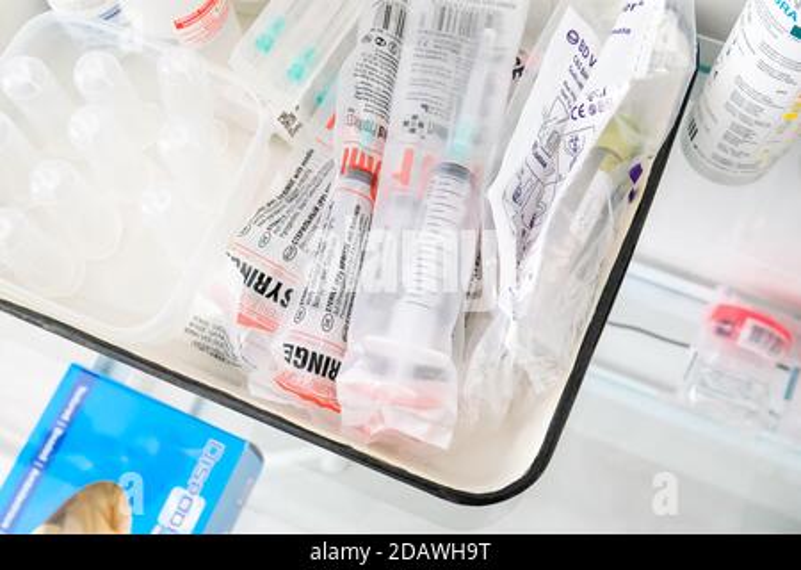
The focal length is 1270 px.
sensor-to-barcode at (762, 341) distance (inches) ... 26.0
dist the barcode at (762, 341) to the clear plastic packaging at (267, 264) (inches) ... 10.6
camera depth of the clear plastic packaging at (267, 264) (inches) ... 22.1
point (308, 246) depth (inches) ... 22.3
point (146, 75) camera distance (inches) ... 24.3
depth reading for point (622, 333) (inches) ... 26.9
